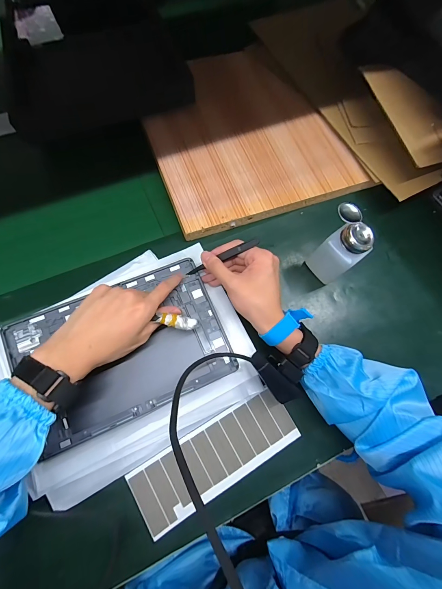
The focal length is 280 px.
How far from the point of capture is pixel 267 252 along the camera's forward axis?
34.4 centimetres

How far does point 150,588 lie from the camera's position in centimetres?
46.2

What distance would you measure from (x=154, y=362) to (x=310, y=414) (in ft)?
0.730

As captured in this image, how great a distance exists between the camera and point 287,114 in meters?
0.523

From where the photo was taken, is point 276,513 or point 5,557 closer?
point 5,557

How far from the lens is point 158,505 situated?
0.346 m

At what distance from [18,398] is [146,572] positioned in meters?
0.456

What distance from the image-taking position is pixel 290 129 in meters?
0.512

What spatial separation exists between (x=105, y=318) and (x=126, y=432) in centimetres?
14.3

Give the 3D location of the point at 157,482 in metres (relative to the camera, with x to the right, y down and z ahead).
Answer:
(-0.080, 0.235, 0.353)

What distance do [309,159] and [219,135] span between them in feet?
0.537

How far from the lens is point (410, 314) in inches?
17.88

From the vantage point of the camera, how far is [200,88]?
52.2 centimetres

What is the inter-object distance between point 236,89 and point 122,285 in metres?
0.431

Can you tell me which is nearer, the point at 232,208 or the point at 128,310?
the point at 128,310

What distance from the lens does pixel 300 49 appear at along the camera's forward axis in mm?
549

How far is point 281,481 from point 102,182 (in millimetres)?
754

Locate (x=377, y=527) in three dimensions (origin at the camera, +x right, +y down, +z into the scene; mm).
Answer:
(171, 255, 309)

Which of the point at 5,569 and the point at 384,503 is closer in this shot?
the point at 5,569

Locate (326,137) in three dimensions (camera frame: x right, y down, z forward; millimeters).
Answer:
(189, -282, 510)

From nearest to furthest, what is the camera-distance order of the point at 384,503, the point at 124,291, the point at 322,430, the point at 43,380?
the point at 43,380, the point at 124,291, the point at 322,430, the point at 384,503

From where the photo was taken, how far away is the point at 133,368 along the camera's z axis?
35.6 centimetres

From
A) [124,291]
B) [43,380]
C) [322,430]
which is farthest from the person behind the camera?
[322,430]
